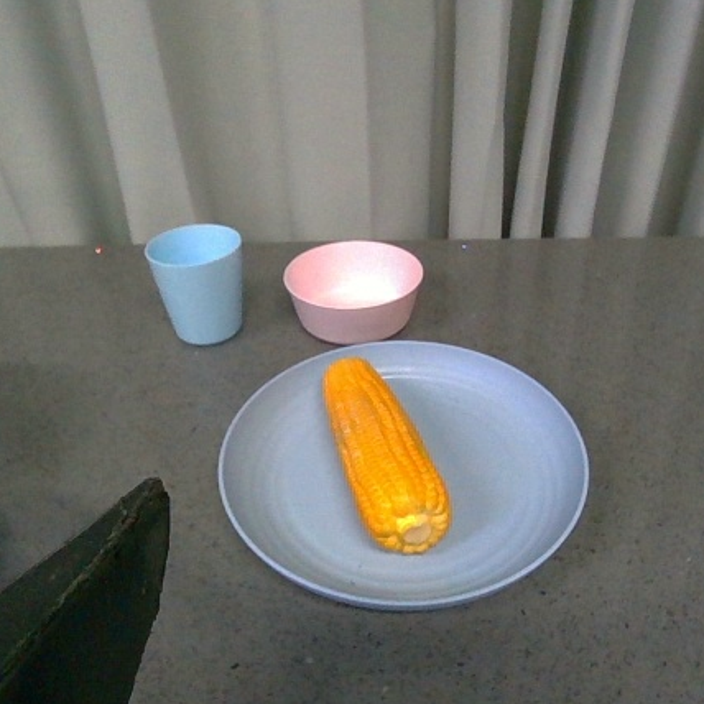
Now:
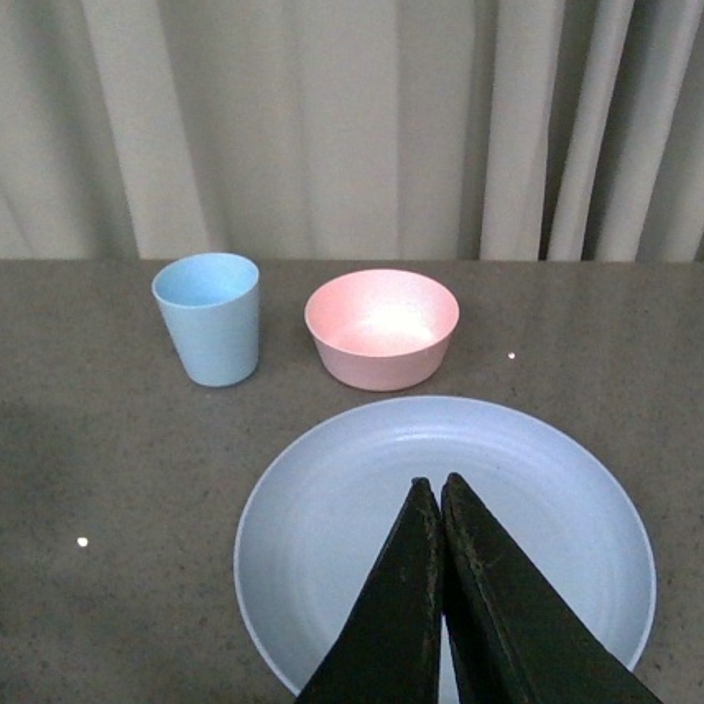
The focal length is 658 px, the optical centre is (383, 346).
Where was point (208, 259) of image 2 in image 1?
[194, 229]
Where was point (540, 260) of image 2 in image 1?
[503, 238]
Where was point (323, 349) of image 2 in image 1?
[299, 306]
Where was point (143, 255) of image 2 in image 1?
[136, 241]
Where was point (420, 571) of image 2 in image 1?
on the gripper
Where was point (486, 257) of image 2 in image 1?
[453, 236]
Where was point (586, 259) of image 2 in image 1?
[545, 236]
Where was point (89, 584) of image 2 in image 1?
[90, 501]
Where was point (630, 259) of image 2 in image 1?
[586, 235]
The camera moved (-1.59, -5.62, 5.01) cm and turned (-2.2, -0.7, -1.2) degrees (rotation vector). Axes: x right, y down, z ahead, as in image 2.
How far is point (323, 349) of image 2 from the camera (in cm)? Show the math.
In image 1: (299, 306)
Lens distortion: small
With the camera's turn undone = (299, 306) rotated by (2.2, 0.7, 1.2) degrees = (308, 279)
Shift in y = 279 - 349 = -70 px
Pixels from centre = 279 - 346 = -67 px
Depth = (focal length · move down - pixels from centre · move ahead) / shift = (658 · (-5.62) - (-67) · 5.01) / (-70) = (-3697.96 - (-335.67)) / (-70) = -3362.29 / (-70) = 48.0 cm
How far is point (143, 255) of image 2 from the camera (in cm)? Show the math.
In image 1: (136, 241)
Lens distortion: small
With the camera's turn undone = (136, 241) rotated by (2.2, 0.7, 1.2) degrees = (146, 210)
Shift in y = 210 - 255 = -45 px
Pixels from centre = 210 - 346 = -136 px
Depth = (focal length · move down - pixels from centre · move ahead) / shift = (658 · (-5.62) - (-136) · 5.01) / (-45) = (-3697.96 - (-681.36)) / (-45) = -3016.6 / (-45) = 67.0 cm
